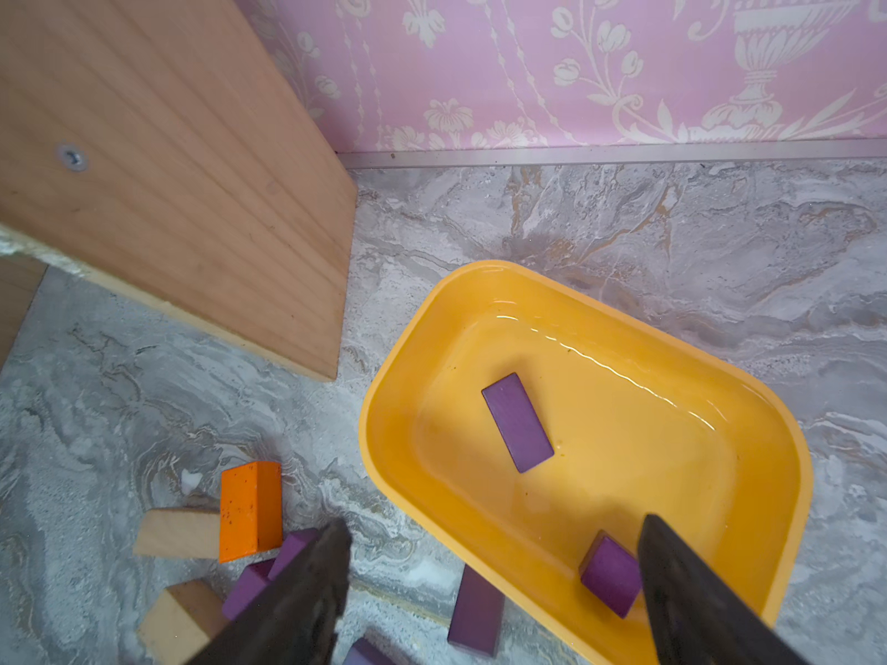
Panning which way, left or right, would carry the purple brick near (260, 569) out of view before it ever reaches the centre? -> right
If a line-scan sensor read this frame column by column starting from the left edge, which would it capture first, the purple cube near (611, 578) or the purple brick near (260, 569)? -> the purple brick
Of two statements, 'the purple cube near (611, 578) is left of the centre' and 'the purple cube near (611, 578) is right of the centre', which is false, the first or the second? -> the first
